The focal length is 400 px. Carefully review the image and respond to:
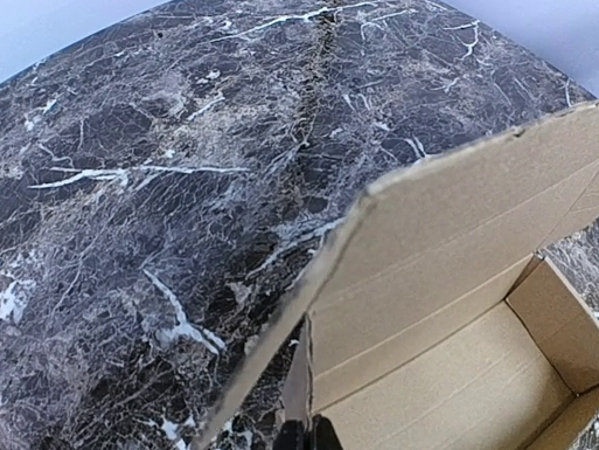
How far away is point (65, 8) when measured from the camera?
35.4 centimetres

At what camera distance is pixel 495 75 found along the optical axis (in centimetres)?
44.6

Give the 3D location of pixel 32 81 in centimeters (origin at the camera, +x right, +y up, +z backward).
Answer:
(-27.0, 14.5, -32.5)

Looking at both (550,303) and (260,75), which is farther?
(260,75)

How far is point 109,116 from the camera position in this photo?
307 millimetres

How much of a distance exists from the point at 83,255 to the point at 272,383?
14.4 centimetres

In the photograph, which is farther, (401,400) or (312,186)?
(312,186)

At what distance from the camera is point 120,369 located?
7.81 inches

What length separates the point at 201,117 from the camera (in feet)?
1.048

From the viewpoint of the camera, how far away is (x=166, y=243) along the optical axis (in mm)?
249

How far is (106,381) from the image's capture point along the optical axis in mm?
193

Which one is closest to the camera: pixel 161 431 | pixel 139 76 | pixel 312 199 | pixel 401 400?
pixel 161 431

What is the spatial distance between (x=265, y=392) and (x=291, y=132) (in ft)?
0.669

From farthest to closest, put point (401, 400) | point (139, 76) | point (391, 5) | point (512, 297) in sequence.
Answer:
point (391, 5)
point (139, 76)
point (512, 297)
point (401, 400)

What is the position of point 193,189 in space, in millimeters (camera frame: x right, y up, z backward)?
(-75, 25, -276)

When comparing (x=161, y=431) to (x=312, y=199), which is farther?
(x=312, y=199)

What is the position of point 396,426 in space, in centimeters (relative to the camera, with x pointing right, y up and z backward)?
(5.4, -11.1, -19.9)

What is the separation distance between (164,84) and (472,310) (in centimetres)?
31.2

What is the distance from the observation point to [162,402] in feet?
0.632

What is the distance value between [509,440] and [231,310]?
7.41 inches

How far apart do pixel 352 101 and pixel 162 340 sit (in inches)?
10.43

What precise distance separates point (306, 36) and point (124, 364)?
14.86 inches

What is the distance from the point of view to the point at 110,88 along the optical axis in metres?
0.328
